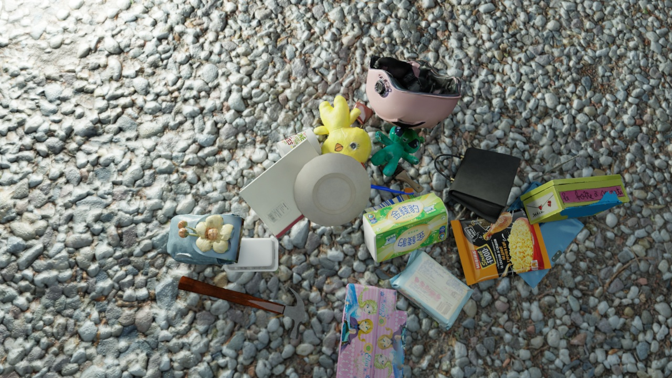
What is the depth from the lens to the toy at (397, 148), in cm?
122.2
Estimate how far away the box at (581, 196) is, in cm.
118.5
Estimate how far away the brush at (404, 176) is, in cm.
122.3
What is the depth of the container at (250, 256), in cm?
114.2
